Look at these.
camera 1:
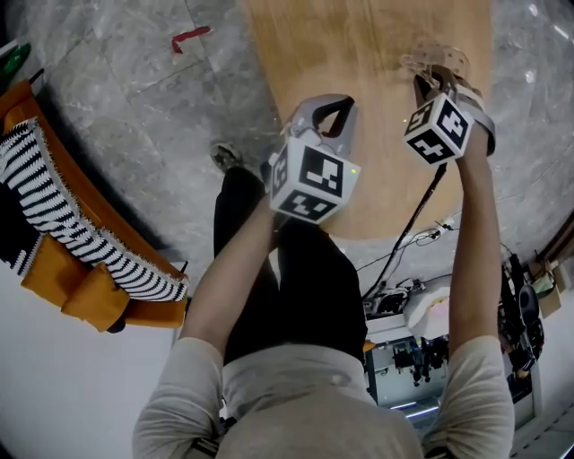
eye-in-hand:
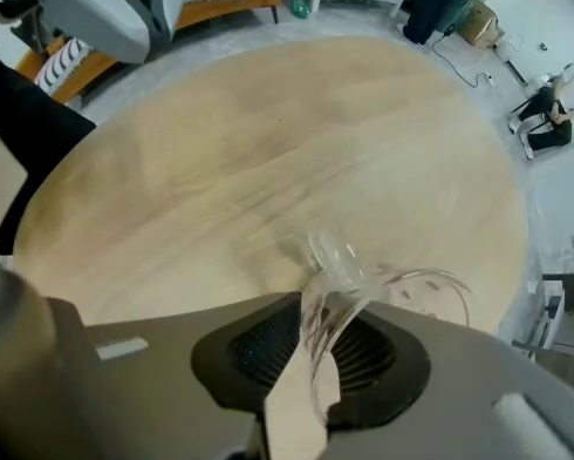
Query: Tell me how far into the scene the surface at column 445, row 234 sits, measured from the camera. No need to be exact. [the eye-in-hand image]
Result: Around 14 centimetres.
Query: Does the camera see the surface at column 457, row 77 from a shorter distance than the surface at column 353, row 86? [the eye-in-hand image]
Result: No.
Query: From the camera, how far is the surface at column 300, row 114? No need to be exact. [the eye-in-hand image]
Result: Around 15 centimetres.
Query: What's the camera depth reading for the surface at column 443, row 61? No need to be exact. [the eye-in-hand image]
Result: Around 72 centimetres.
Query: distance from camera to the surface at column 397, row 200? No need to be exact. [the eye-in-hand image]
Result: Around 15 centimetres.
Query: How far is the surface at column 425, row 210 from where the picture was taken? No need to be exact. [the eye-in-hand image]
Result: Around 14 centimetres.
